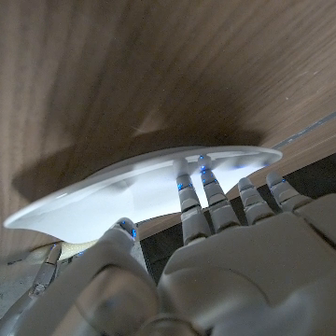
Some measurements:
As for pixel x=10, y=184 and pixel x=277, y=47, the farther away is pixel x=10, y=184.
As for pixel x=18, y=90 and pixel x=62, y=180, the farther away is pixel x=62, y=180.
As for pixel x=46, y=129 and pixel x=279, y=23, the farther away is pixel x=46, y=129.
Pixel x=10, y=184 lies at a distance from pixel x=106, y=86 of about 11.2 centimetres.
